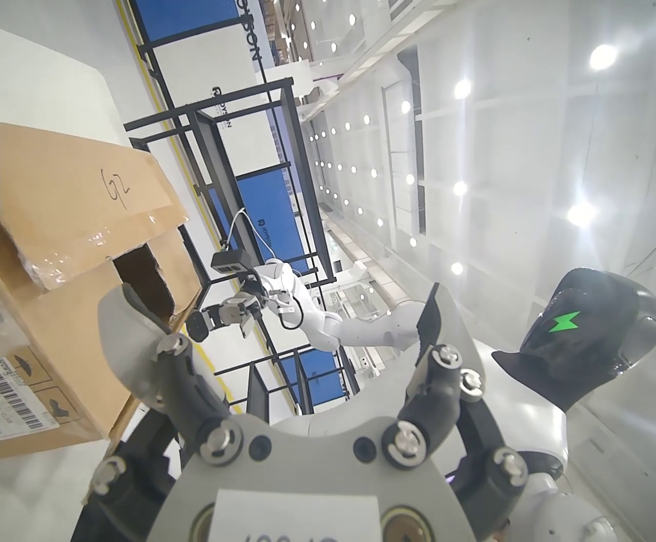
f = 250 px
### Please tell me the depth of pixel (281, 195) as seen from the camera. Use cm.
304.8

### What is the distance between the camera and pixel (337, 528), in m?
0.046

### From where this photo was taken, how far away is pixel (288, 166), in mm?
2946

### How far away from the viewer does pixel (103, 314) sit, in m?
0.083

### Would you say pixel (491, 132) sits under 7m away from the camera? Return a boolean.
True

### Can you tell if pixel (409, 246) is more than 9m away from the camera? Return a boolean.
False

